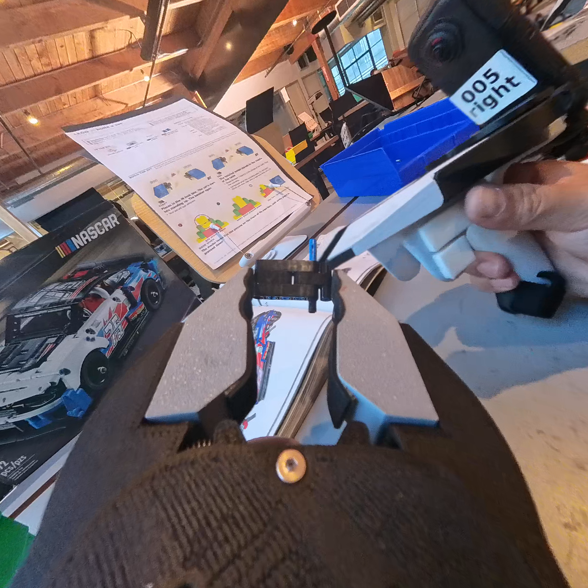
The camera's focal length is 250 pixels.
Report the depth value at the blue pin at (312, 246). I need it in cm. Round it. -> 15 centimeters
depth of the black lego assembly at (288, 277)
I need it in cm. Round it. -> 15 centimeters
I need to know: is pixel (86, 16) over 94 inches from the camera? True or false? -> True
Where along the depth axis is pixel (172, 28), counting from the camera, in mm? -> 4430 millimeters
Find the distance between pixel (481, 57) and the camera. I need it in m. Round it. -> 0.15 meters
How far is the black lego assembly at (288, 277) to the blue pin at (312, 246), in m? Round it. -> 0.03 meters
